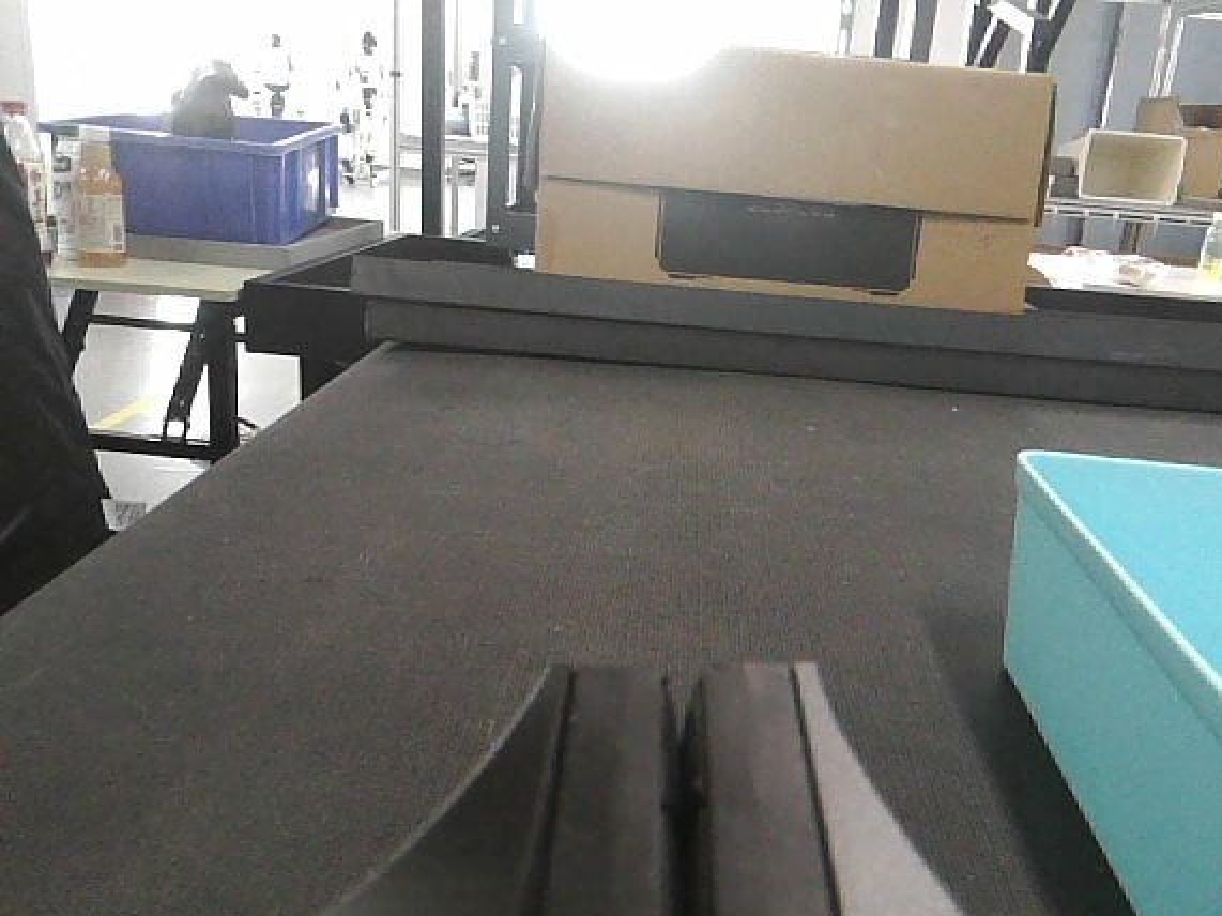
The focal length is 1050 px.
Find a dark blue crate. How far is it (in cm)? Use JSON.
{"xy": [206, 180], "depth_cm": 145.6}
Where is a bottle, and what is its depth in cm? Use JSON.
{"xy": [93, 189], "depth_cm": 136.8}
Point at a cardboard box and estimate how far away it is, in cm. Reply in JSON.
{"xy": [792, 168], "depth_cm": 94.6}
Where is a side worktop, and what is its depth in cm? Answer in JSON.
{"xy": [150, 272], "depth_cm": 139.6}
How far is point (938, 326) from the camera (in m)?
0.960
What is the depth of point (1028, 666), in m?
0.445
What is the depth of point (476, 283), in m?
0.965
